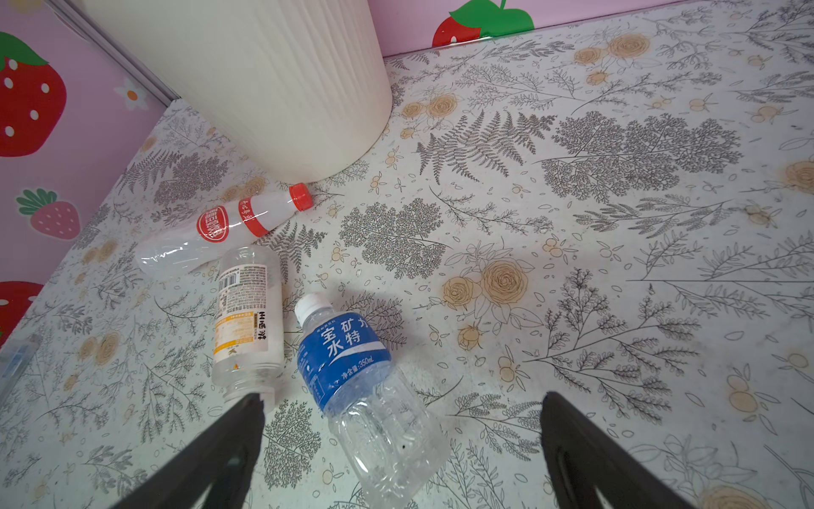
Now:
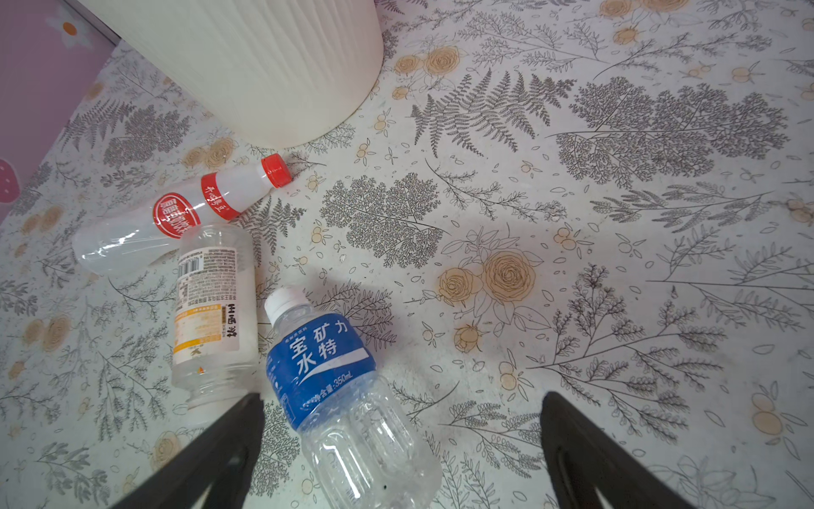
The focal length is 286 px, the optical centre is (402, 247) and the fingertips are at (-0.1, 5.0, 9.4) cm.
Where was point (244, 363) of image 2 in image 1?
[272, 363]
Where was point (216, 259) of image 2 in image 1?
[250, 274]
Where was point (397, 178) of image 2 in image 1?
[405, 203]
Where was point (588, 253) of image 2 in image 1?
[573, 258]
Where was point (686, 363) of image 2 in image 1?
[666, 351]
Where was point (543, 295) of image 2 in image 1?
[535, 297]
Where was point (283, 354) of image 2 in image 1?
[314, 342]
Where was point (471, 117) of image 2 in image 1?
[468, 150]
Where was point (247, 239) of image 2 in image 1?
[276, 260]
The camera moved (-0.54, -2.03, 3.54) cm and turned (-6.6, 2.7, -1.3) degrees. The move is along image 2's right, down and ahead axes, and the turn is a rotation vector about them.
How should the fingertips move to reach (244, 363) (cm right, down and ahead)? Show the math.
Same point in image 1: (272, 363)
Lens distortion: small
Corrected for the turn = (272, 363) rotated by (6.6, -2.7, 1.3) degrees = (259, 325)
Disparity in y = 325 - 363 = -38 px
Pixels from centre = 325 - 247 = 78 px
Depth = (focal length * move down - pixels from centre * move ahead) / disparity = (286 * (-2.03) - 78 * 3.54) / (-38) = (-580.58 - 276.12) / (-38) = -856.7 / (-38) = 22.5 cm
Right of the camera ~ -12.4 cm
Down from the camera ~ 8.6 cm
From the fingertips = (right, down, depth) - fingertips = (-12.4, 8.6, 22.5) - (-0.1, 5.0, 9.4) = (-12.3, 3.6, 13.1) cm
Between the fingers? no
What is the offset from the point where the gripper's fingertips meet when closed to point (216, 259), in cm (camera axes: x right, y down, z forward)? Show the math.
Same point in image 1: (250, 274)
Lens distortion: small, but non-square pixels can throw off triangulation
Depth ~ 23.8 cm
Right of the camera = (x - centre x) * depth / focal length = (216 - 402) * 23.8 / 286 = -15.5 cm
Down from the camera = (y - centre y) * depth / focal length = (259 - 247) * 23.8 / 286 = 1.0 cm
From the fingertips = (right, down, depth) - fingertips = (-15.5, 1.0, 23.8) - (-0.1, 5.0, 9.4) = (-15.4, -4.0, 14.4) cm
Between the fingers? no
